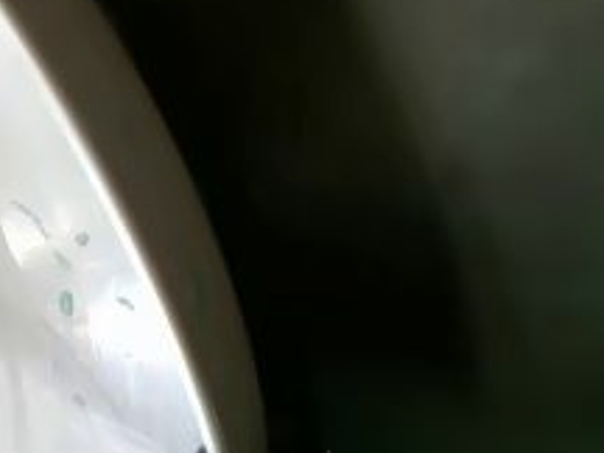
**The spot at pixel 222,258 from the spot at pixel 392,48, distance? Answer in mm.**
Around 25mm, point to point.

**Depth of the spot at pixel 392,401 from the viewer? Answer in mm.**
I'd say 90mm.

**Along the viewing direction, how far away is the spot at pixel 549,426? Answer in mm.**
Approximately 84mm.

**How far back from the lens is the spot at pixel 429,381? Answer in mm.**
Looks like 87mm.

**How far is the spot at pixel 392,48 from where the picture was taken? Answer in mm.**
Around 74mm.

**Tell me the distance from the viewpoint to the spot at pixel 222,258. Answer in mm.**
Approximately 85mm.

